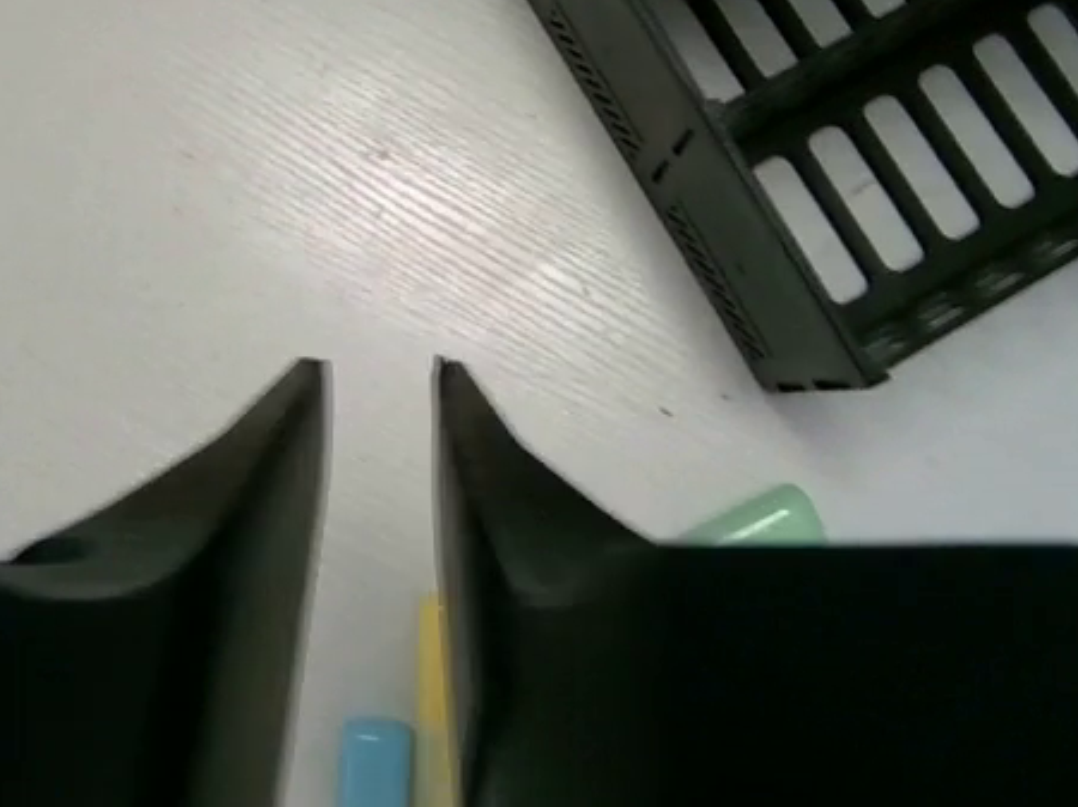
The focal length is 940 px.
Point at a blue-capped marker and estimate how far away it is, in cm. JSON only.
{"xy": [374, 745], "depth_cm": 31.2}
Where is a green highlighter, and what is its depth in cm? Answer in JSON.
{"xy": [779, 518], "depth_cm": 31.6}
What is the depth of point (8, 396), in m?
0.352
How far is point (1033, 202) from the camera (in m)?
0.335
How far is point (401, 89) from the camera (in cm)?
36.0
